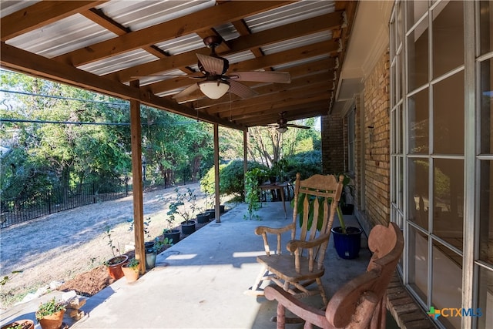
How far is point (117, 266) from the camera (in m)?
3.256
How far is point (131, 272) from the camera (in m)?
3.000
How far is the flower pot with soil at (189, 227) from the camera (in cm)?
532.8
